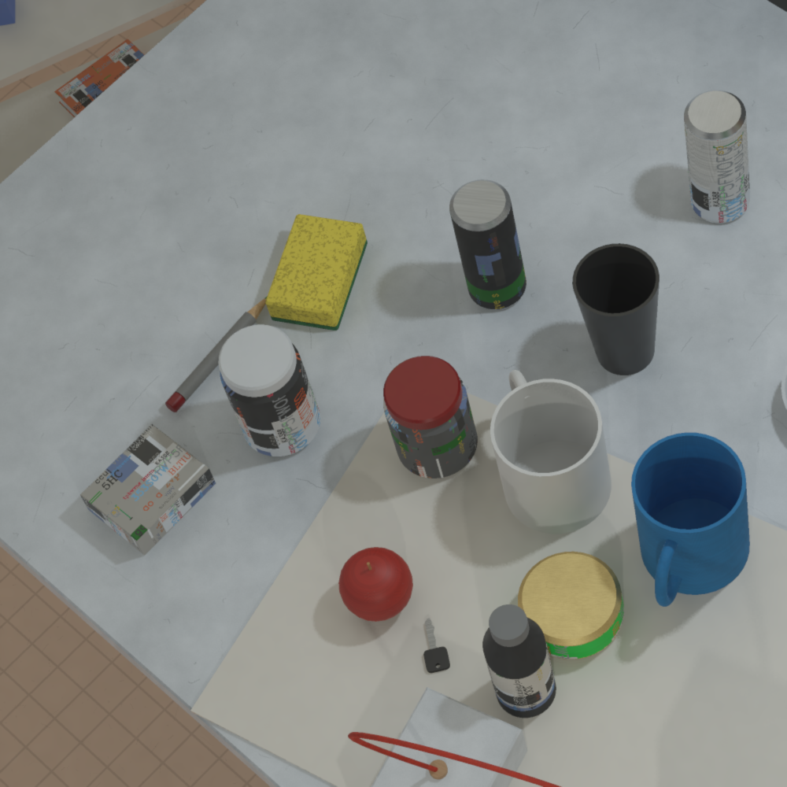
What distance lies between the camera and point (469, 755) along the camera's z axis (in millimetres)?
1880

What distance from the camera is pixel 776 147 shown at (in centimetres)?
219.0

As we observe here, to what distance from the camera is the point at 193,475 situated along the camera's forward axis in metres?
2.073

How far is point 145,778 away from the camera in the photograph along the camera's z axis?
9.389ft

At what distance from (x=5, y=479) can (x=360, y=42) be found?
0.555 meters

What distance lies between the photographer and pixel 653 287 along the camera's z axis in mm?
2029

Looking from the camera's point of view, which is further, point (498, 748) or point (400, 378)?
point (400, 378)

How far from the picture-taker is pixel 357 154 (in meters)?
2.259

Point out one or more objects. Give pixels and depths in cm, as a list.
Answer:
- can [573,604]: 194.7 cm
- marker [210,360]: 215.1 cm

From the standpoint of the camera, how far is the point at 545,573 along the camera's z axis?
1965 millimetres

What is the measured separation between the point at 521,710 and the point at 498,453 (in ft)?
0.681

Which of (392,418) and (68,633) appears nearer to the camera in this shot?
(392,418)

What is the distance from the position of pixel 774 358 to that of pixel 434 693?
434mm

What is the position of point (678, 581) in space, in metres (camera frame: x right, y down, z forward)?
(0.231, 0.153, 1.948)

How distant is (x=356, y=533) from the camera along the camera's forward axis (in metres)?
2.051

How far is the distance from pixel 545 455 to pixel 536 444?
0.043 ft

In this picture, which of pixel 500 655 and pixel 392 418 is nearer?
pixel 500 655

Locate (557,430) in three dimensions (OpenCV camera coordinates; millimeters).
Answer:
(140, 32, 2048)
